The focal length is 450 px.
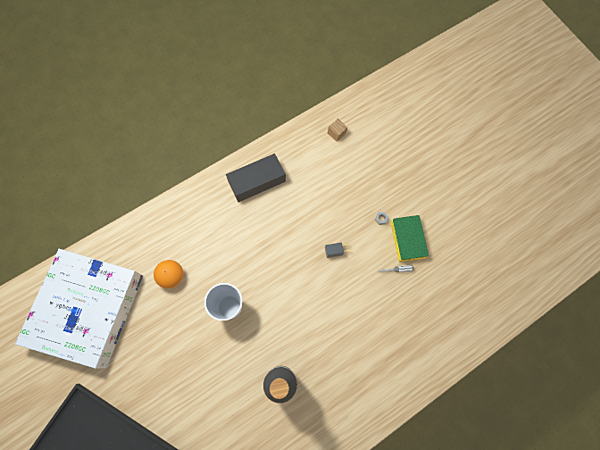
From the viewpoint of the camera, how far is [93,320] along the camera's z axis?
35.32 inches

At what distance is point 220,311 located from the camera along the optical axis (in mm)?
961

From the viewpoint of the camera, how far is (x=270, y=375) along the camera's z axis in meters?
0.782

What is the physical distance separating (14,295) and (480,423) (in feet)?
4.736

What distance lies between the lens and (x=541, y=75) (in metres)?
1.153

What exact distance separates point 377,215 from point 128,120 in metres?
1.229

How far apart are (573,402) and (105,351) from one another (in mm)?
1538

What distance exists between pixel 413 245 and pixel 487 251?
18.0 centimetres

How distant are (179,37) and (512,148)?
1459 mm

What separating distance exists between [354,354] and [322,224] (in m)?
0.294

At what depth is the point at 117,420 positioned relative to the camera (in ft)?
2.943

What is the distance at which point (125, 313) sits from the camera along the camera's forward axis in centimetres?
94.3

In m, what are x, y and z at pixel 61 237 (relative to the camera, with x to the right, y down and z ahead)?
(-0.871, 0.047, 1.667)

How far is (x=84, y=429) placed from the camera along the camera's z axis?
0.891 m

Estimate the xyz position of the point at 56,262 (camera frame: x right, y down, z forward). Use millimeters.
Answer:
(-494, 75, 928)

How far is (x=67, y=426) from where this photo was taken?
2.928 feet

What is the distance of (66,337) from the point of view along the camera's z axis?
2.910 feet

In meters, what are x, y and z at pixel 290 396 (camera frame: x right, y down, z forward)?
(-0.015, 0.299, 0.781)
